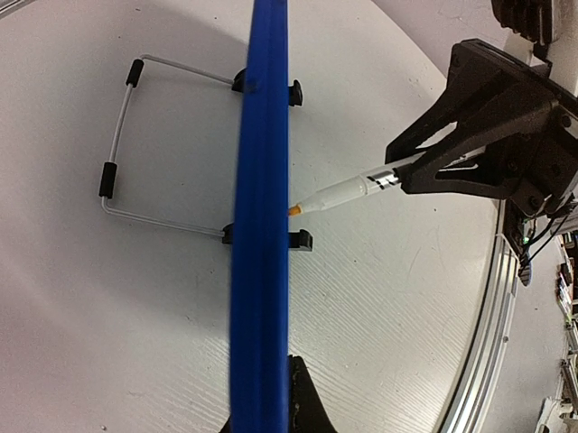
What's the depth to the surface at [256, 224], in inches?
I'd say 2.6 in.
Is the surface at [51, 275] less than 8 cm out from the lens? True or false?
false
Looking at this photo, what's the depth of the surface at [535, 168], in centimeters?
Depth: 12.6 cm.
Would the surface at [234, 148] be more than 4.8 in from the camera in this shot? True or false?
true
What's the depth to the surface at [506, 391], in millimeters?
I'd estimate 361 mm.
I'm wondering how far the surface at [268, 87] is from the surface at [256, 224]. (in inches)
Around 1.4 in, point to point.
